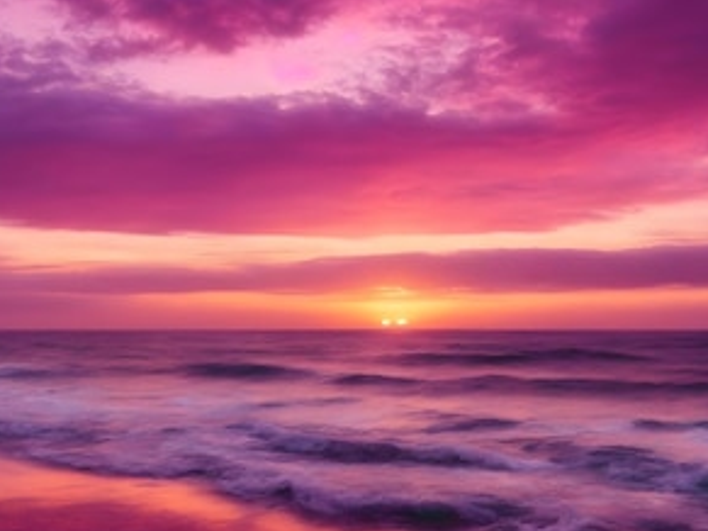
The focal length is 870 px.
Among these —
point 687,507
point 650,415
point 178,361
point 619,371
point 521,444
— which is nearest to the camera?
point 687,507

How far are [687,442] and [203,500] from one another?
14573mm

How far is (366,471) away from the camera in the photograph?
18643mm

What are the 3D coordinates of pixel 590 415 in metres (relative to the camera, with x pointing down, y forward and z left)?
(5.19, 30.73, -7.99)

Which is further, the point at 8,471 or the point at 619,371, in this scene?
the point at 619,371

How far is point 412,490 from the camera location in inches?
645

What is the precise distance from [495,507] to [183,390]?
89.7 ft

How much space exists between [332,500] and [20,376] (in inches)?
1470

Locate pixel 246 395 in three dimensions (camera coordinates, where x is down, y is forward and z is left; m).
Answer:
(5.85, 38.20, 4.81)

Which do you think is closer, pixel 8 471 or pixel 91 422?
pixel 8 471

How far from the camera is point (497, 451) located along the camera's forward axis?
71.7 feet

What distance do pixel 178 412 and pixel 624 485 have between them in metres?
17.1

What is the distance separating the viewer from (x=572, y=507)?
50.2ft

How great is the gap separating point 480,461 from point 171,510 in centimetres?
846

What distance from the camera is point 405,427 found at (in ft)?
88.7

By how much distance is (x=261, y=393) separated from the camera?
39586 mm

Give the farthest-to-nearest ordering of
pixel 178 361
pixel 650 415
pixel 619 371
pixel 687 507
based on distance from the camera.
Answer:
pixel 178 361, pixel 619 371, pixel 650 415, pixel 687 507

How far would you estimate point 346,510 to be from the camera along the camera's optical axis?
14778 mm

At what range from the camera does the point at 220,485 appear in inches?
656

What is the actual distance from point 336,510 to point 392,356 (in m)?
55.6

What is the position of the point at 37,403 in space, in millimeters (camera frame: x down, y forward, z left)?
(5405, 32555, 12391)

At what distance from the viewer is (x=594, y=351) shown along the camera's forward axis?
243 feet

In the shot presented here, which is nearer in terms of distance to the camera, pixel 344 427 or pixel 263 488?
pixel 263 488
